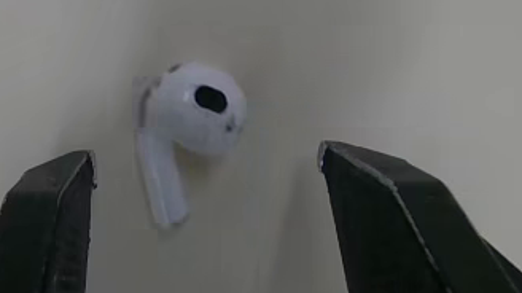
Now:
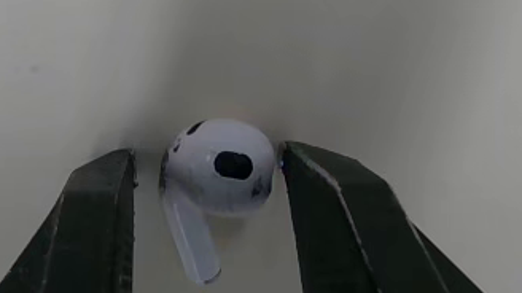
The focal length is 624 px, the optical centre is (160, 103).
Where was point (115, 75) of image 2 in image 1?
[85, 32]
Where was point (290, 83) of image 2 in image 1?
[244, 47]
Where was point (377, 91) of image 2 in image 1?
[321, 59]
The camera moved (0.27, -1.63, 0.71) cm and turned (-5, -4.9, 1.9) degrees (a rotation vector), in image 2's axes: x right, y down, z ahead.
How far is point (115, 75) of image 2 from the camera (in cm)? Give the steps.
Match in image 1: (85, 32)
Lens distortion: small
Without the rotation = (85, 32) rotated by (5, 4.9, -1.9) degrees = (135, -22)
Disparity in y = -22 - 75 = -97 px
Pixels from centre = -22 - 103 = -125 px
Depth = (focal length × move down - pixels from centre × move ahead) / disparity = (624 × (-1.63) - (-125) × 0.71) / (-97) = (-1017.12 - (-88.75)) / (-97) = -928.37 / (-97) = 9.6 cm
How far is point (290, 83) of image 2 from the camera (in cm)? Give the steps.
Match in image 1: (244, 47)
Lens distortion: small
Without the rotation = (244, 47) rotated by (5, 4.9, -1.9) degrees = (298, -14)
Disparity in y = -14 - 83 = -97 px
Pixels from centre = -14 - 103 = -117 px
Depth = (focal length × move down - pixels from centre × move ahead) / disparity = (624 × (-1.63) - (-117) × 0.71) / (-97) = (-1017.12 - (-83.07)) / (-97) = -934.05 / (-97) = 9.6 cm
